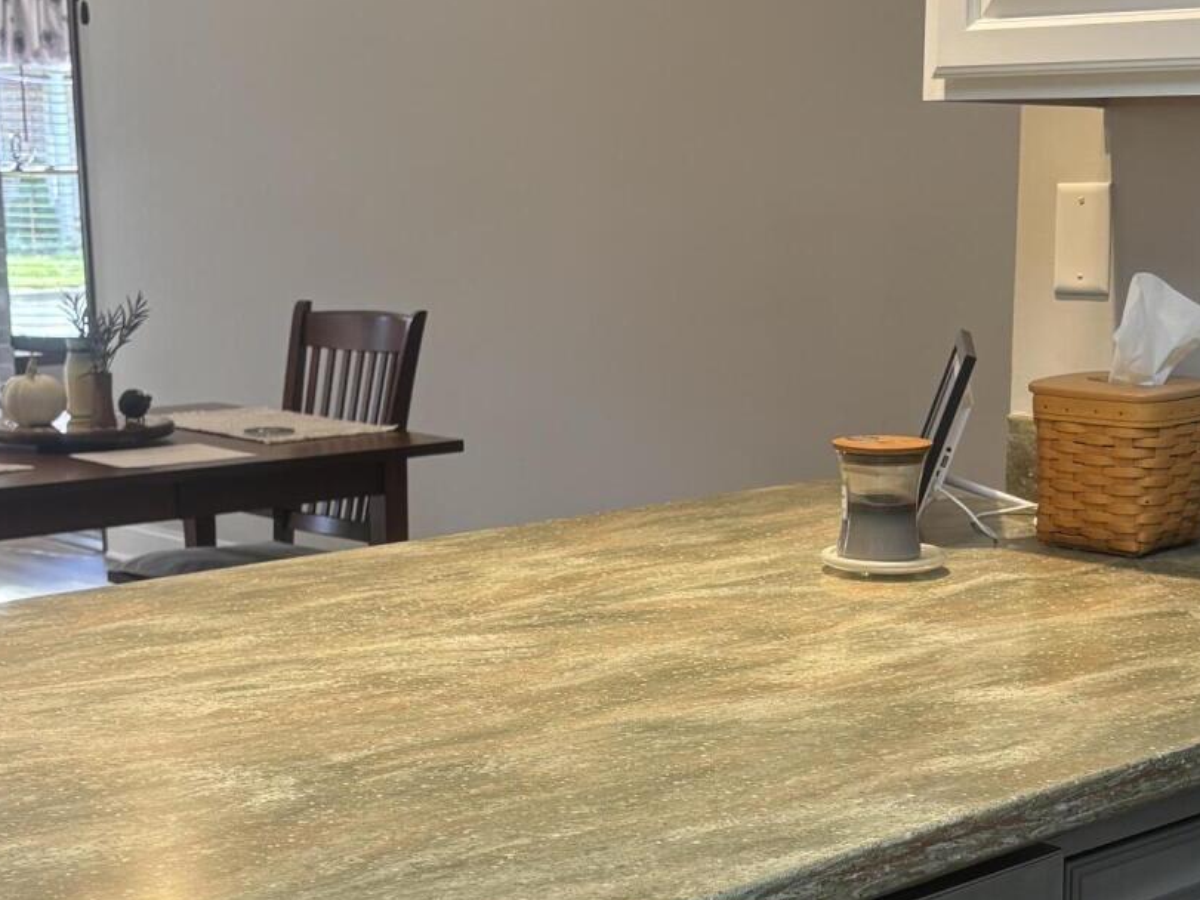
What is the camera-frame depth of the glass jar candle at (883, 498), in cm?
223.5
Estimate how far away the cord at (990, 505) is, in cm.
244.9
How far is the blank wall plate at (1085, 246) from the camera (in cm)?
245.4
